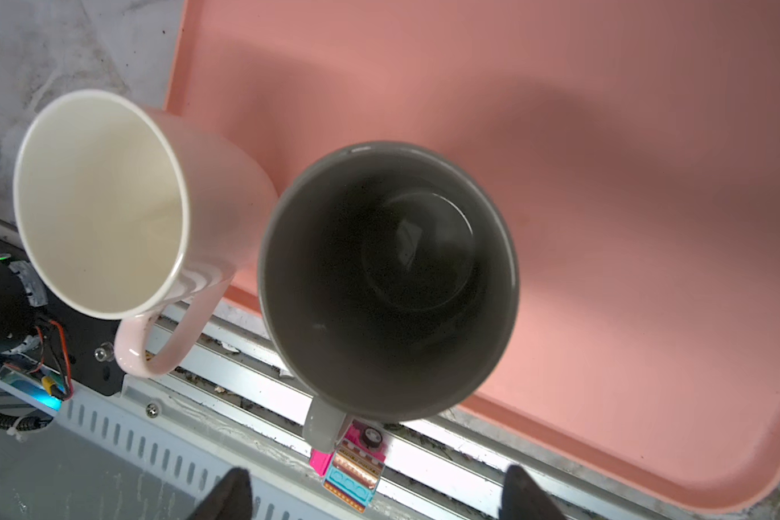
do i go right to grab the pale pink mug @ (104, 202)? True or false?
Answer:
false
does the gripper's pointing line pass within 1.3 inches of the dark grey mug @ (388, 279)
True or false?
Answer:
true
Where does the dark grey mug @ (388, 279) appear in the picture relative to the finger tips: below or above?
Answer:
above
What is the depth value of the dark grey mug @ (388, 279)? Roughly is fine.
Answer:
around 9 inches
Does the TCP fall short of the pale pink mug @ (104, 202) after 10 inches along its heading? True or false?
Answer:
false
